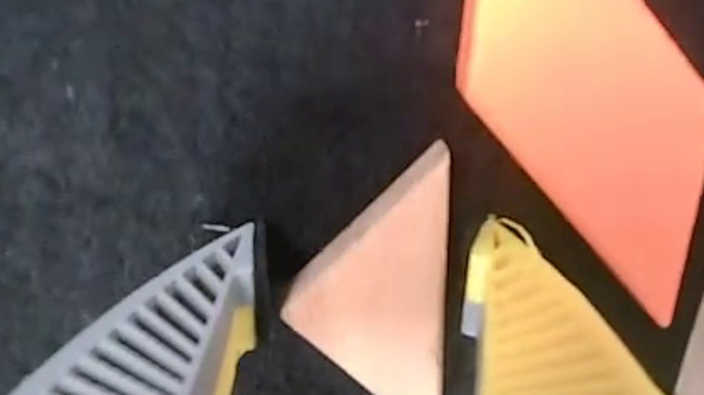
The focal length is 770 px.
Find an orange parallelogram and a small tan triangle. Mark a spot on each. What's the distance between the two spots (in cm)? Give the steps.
Orange parallelogram: at (583, 100), depth ≈ 10.3 cm
Small tan triangle: at (377, 294), depth ≈ 11.4 cm
Offset across the image ≈ 3.9 cm
Depth offset = 11.4 - 10.3 = 1.1 cm
Distance = sqrt(offset across the image^2 + depth offset^2) = sqrt(3.9^2 + 1.1^2) = 4.1 cm
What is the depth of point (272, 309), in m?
0.12
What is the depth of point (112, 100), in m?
0.11
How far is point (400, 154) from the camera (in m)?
0.11
